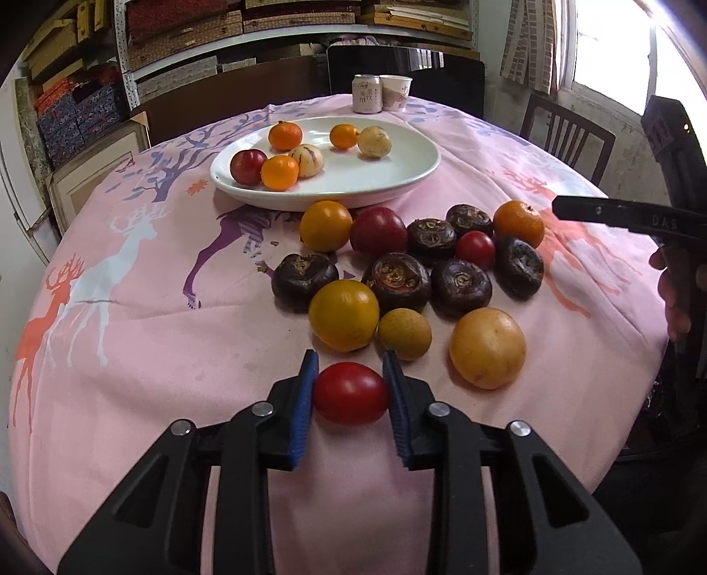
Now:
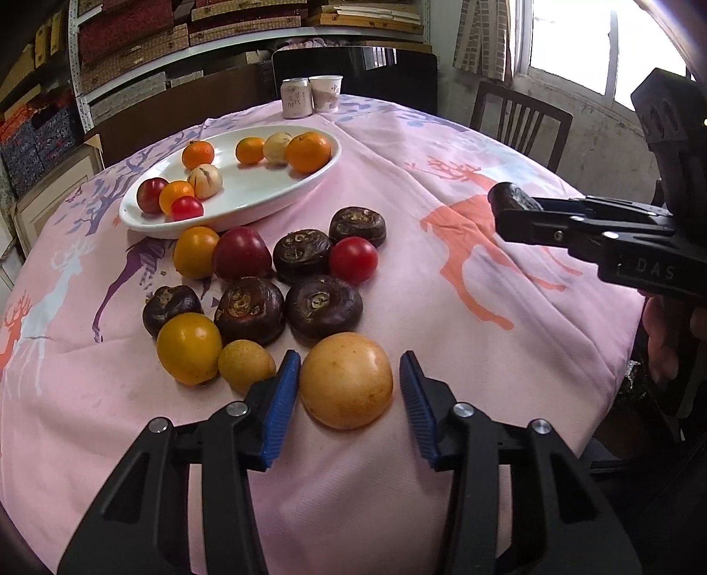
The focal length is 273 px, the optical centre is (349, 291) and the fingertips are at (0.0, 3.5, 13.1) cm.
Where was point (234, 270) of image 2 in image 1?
[374, 245]
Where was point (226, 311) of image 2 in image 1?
[380, 281]
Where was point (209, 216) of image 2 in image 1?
[326, 194]
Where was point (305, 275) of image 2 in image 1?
[437, 258]
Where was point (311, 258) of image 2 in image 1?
[446, 244]
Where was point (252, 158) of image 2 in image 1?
[348, 146]
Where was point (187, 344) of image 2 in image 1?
[358, 309]
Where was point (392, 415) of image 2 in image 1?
[525, 378]
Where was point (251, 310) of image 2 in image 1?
[406, 283]
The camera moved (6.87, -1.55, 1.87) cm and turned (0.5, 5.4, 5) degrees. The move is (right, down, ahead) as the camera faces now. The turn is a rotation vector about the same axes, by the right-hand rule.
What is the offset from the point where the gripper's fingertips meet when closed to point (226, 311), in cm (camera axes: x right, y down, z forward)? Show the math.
In image 1: (380, 281)
Lens distortion: small
Corrected for the turn = (380, 281) rotated by (-0.5, -5.4, -5) degrees = (353, 282)
Shift in x = 353 - 226 = 127 px
Pixels from centre = 353 - 349 = 4 px
Depth = (focal length × move right - pixels from centre × move ahead) / shift = (273 × 6.87 - 4 × 1.87) / 127 = (1875.51 - 7.48) / 127 = 1868.03 / 127 = 14.7 cm
Right of the camera ≈ -7.1 cm
Down from the camera ≈ 1.2 cm
Offset = (right, down, depth) - fingertips = (-7.1, 1.2, 14.7) - (0.0, 3.5, 13.1) = (-7.1, -2.3, 1.6) cm
Would closing now pinch that exact spot? no
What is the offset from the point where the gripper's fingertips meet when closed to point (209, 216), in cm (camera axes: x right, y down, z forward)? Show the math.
In image 1: (326, 194)
Lens distortion: too large to triangulate
Depth ≈ 17.0 cm
Right of the camera ≈ -9.9 cm
Down from the camera ≈ -5.3 cm
Offset = (right, down, depth) - fingertips = (-9.9, -5.3, 17.0) - (0.0, 3.5, 13.1) = (-9.9, -8.8, 3.9) cm
Would closing now pinch that exact spot? no
